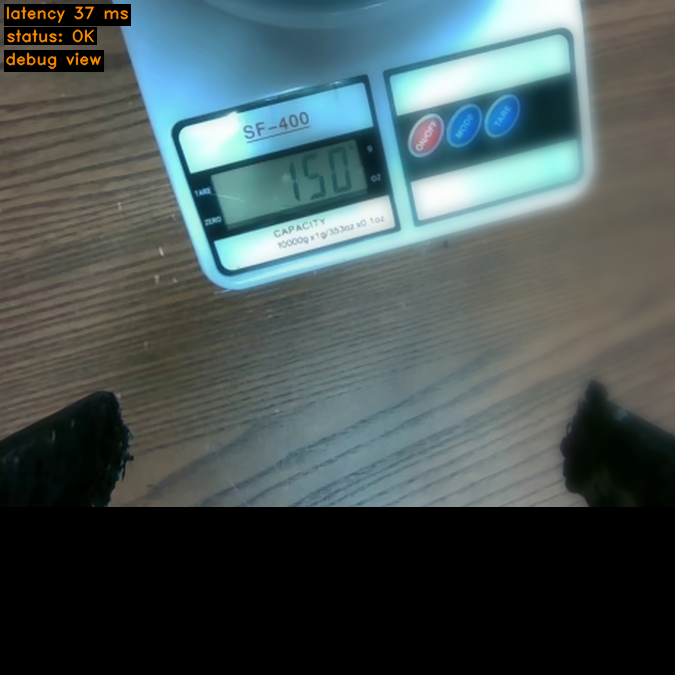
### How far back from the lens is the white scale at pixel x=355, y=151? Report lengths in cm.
Looks like 16.5 cm.

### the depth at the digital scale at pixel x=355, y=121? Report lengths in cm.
16.2 cm from the camera.

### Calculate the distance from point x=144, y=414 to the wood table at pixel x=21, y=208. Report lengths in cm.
roughly 9.3 cm

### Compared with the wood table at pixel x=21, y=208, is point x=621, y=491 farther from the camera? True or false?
false

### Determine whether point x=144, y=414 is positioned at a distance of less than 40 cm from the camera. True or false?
true

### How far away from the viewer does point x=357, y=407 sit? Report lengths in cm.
Roughly 20.1 cm.

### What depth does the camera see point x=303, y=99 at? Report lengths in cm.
About 15.9 cm.

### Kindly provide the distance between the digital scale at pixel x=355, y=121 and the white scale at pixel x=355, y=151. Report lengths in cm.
It's about 1.0 cm.

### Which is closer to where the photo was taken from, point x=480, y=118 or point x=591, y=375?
Pretty sure it's point x=480, y=118.

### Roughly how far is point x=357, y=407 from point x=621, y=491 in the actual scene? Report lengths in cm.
approx 13.1 cm

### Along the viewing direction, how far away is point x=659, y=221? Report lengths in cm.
Estimated at 19.6 cm.

